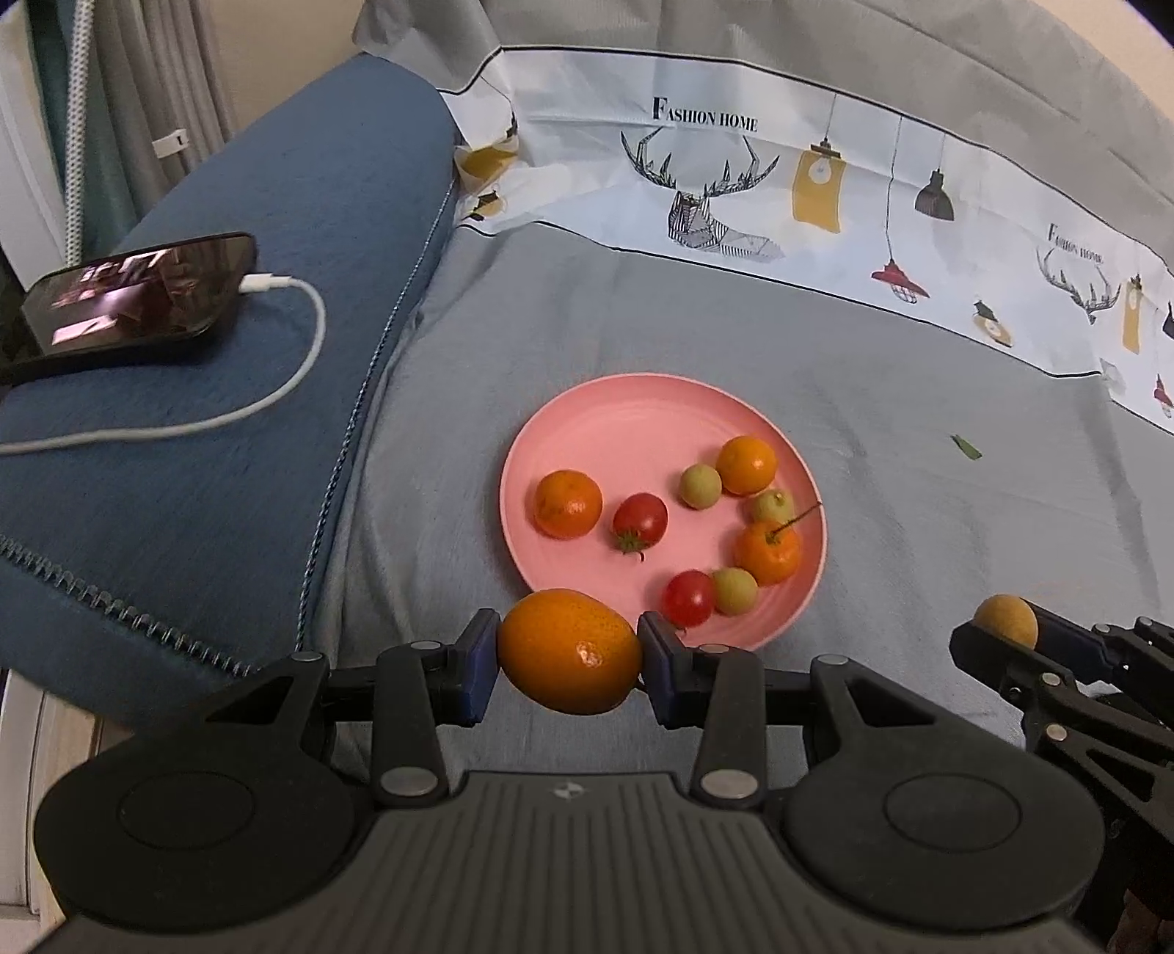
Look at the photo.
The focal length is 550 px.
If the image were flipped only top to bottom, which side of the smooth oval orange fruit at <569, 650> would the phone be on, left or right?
Left

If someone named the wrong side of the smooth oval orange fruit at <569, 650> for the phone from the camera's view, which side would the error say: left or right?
Right

